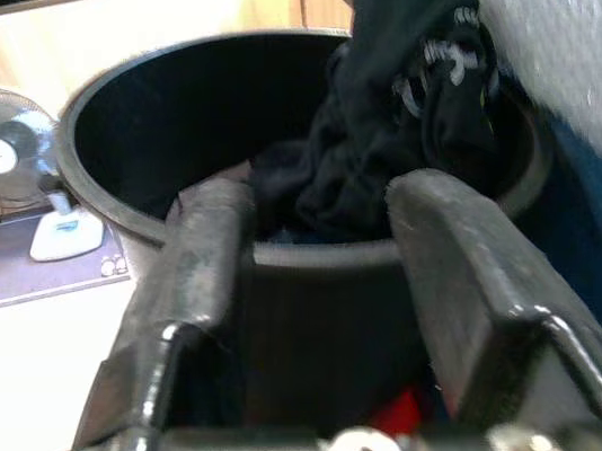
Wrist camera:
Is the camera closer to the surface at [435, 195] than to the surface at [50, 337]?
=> Yes.
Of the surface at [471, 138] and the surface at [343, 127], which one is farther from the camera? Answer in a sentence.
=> The surface at [343, 127] is the farther one.
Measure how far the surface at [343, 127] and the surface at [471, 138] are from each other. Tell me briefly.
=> Around 9.6 centimetres.
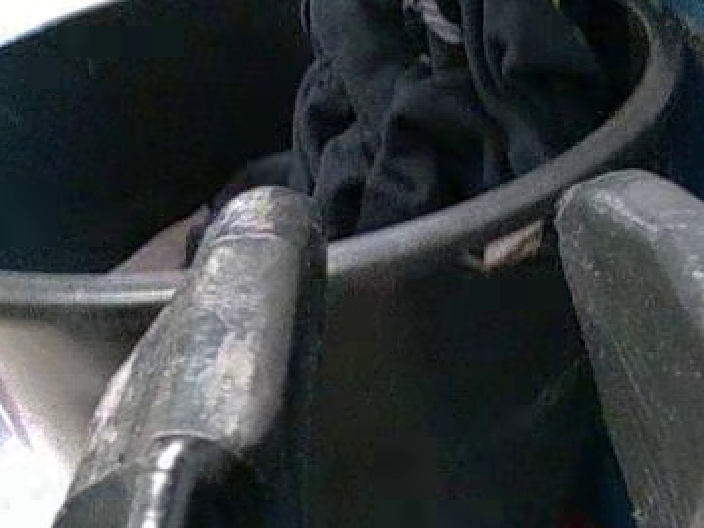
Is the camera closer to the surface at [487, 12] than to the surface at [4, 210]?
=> Yes.
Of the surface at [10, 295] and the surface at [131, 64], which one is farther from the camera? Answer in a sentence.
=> The surface at [131, 64] is the farther one.
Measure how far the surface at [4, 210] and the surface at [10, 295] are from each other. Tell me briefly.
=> Around 20.3 centimetres.
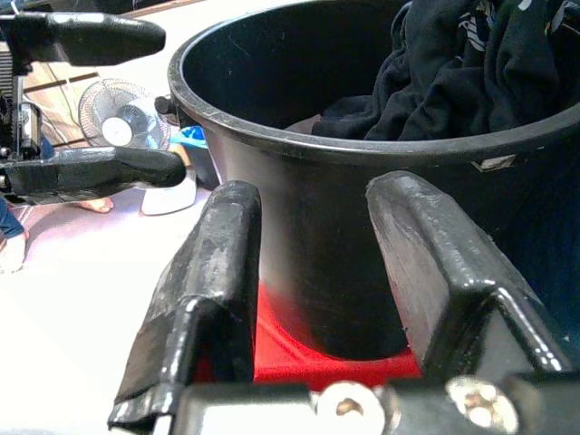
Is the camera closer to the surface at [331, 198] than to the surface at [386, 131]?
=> Yes.
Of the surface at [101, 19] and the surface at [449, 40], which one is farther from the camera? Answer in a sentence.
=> The surface at [449, 40] is the farther one.
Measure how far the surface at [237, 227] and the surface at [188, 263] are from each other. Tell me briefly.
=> Around 1.1 centimetres.
